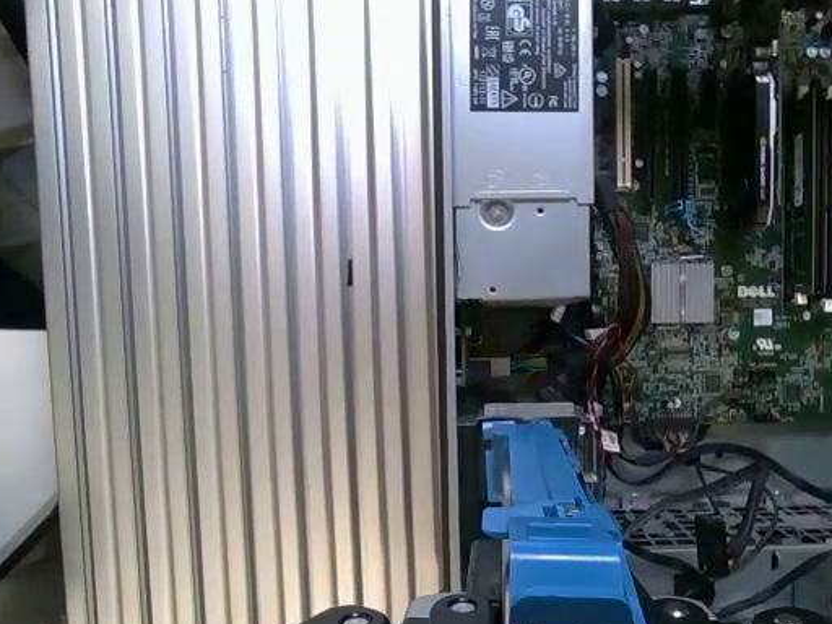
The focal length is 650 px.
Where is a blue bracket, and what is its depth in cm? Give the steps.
Location: (567, 587)
Edges: (505, 588), (627, 566)
Apparent size = sqrt((627 - 505)^2 + (588 - 566)^2) = 124 px
Actual size ≈ 2.2 cm
Depth = focal length * actual size / apparent size = 650 * 2.2 / 124 = 11.5 cm
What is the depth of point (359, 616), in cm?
11.2
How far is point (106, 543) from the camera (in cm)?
49.3
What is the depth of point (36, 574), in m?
0.53
